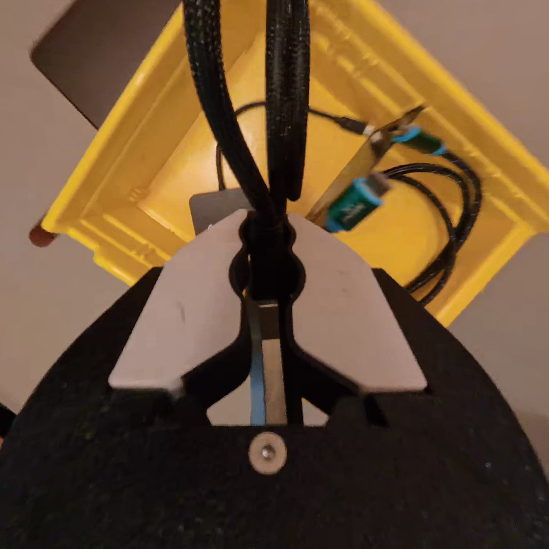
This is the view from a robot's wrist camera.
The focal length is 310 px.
Input: Please tell me the depth of pixel (x=171, y=110) as seen from the camera. Give it in millimetres.
Output: 208 millimetres
Input: I need the actual distance from pixel (x=194, y=192) to pixel (x=71, y=47), not the on-screen one. Give it in millimetres.
Output: 151 millimetres
Input: How far is pixel (x=260, y=53) away from pixel (x=61, y=374) in millimetres?
Output: 273 millimetres
Input: Figure out the depth difference between pixel (x=194, y=192) and the closer pixel (x=402, y=81)
Give it in millimetres.
Output: 86 millimetres
Input: How far apart are pixel (x=171, y=110) and pixel (x=31, y=298) in real space, point to point in millimetres?
Output: 230 millimetres
Input: Please report the distance between the lens and pixel (x=61, y=374). Give it in millimetres.
Output: 67 millimetres
Input: From where this photo was taken, how far away is pixel (x=71, y=47) in millimetres?
Output: 232 millimetres
